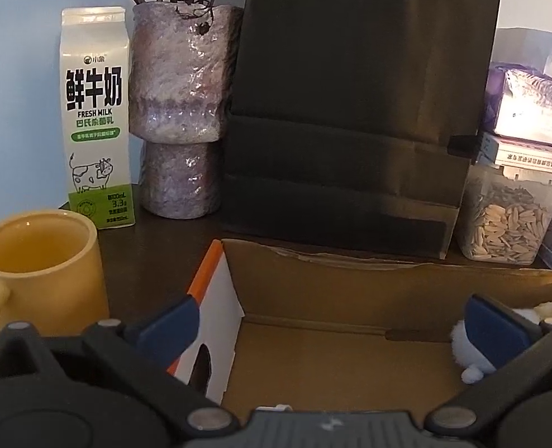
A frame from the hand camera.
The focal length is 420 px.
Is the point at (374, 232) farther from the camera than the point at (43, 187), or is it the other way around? the point at (43, 187)
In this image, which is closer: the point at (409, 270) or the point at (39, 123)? the point at (409, 270)
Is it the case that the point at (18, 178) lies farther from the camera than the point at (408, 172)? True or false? true
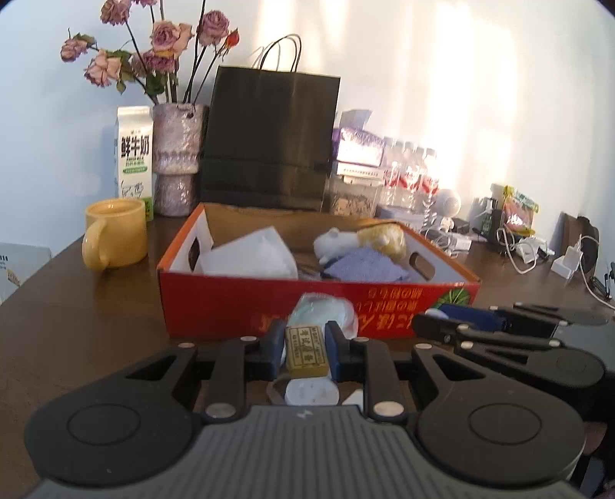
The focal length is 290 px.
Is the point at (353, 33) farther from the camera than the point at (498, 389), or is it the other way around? the point at (353, 33)
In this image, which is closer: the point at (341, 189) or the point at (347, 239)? the point at (347, 239)
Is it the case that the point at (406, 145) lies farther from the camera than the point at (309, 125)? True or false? true
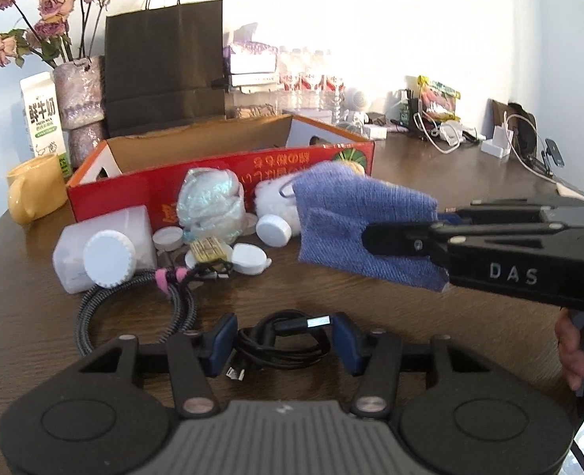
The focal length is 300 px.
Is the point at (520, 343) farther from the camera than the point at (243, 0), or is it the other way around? the point at (243, 0)
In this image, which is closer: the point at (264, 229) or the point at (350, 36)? the point at (264, 229)
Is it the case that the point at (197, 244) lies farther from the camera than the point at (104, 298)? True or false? true
